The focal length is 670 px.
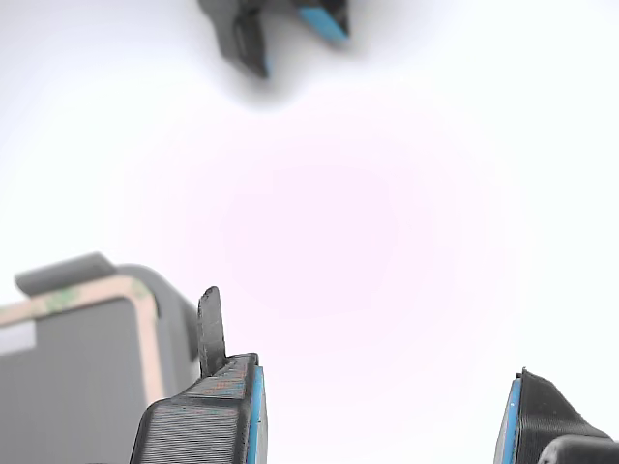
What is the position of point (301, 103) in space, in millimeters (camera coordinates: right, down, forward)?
(-12, -91, 418)

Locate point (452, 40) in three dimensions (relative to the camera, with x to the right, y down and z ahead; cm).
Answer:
(8.8, -13.9, 42.0)

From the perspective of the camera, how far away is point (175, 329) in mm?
310

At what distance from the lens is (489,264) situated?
1.181ft

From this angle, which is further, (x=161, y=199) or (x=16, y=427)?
(x=161, y=199)

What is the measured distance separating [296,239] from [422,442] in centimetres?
13.6

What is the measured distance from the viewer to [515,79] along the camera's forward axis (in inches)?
15.79

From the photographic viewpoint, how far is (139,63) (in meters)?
0.456

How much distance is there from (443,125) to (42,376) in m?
0.274

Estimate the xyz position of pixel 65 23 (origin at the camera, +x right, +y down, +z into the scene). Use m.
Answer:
(-0.216, -0.189, 0.493)

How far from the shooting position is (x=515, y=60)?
407mm

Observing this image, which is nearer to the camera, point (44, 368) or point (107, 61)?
point (44, 368)

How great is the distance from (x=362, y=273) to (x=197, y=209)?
0.357 feet

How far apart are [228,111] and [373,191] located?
0.371 feet

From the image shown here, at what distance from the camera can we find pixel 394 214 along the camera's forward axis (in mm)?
380

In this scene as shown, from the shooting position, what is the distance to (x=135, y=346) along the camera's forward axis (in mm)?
306

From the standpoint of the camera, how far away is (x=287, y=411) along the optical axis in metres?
0.346

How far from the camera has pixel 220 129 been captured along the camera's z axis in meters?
0.421

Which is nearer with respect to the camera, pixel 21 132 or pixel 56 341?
pixel 56 341

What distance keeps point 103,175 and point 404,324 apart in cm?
22.0

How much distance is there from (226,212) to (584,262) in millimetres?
213
